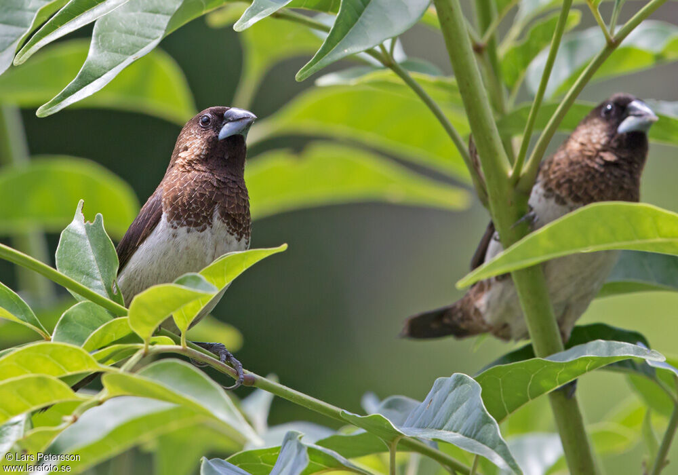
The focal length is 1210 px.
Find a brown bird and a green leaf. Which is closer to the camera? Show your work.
Brown bird: at (192, 211), depth ≈ 37.1 cm
Green leaf: at (339, 181), depth ≈ 50.2 cm
Comparison: 37.1 < 50.2
Closer: brown bird
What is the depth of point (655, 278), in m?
0.391
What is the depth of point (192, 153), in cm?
37.7
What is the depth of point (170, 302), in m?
0.262
